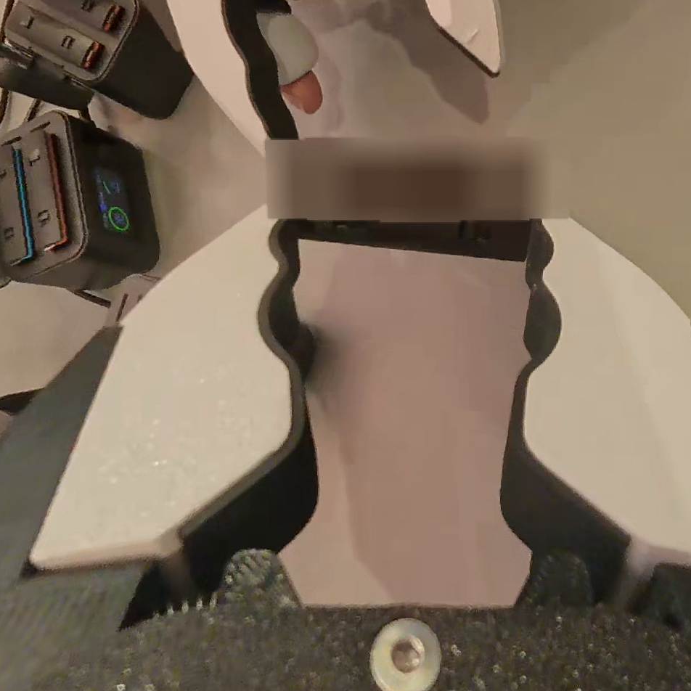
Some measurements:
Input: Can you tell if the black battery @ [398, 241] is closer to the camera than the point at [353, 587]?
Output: yes
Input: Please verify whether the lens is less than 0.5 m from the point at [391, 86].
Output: yes
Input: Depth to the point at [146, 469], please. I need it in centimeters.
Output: 7.5
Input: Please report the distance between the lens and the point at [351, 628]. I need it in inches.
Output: 2.2
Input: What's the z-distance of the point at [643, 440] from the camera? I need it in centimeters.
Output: 7.2
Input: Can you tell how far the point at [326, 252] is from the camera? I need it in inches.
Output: 10.9
